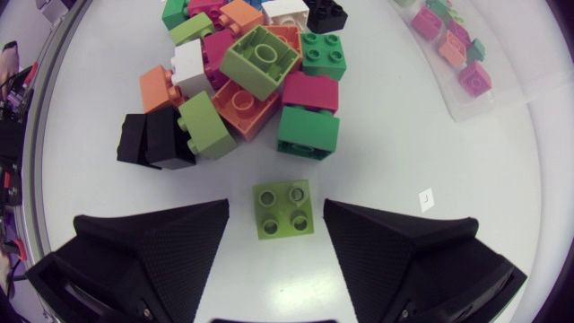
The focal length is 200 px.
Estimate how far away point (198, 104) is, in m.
0.11
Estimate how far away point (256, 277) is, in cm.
11.8
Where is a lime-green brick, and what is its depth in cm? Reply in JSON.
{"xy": [212, 143], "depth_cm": 10.3}
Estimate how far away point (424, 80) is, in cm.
15.1
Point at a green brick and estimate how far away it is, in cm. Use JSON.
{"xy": [282, 198], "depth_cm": 10.9}
